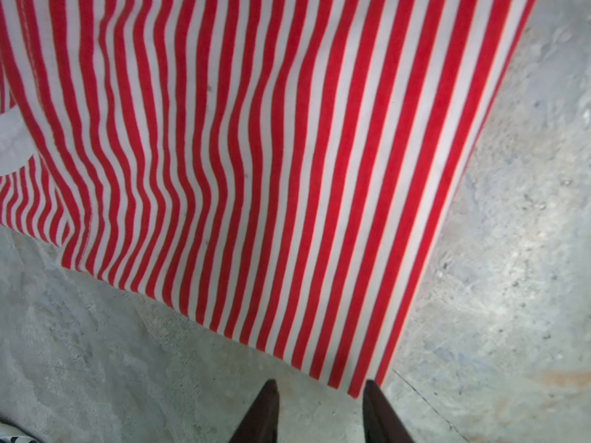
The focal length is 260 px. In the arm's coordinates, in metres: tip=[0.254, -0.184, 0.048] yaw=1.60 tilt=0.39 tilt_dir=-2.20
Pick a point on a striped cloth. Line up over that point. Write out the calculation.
Striped cloth: pixel (253, 138)
Going straight down, the gripper lands at: (345, 328)
Error right in the image ≈ -0.044 m
Error up in the image ≈ 0.085 m
Image right, in the arm's axes = (cos(yaw), sin(yaw)) = (cos(1.60), sin(1.60)) = (-0.029, 1.000)
Image up, in the arm's axes = (-sin(yaw), cos(yaw)) = (-1.000, -0.029)
Move = error right · image right + error up · image up = -0.044 · (-0.029, 1.000) + 0.085 · (-1.000, -0.029) = (-0.084, -0.046) m
Goal = tip + move = (0.254, -0.184) + (-0.084, -0.046) = (0.170, -0.230) m
Distance to move = √((-0.084)² + (-0.046)²) = 0.096 m
Already lined up (within 0.02 m)? 0.096 ≥ 0.02, so no
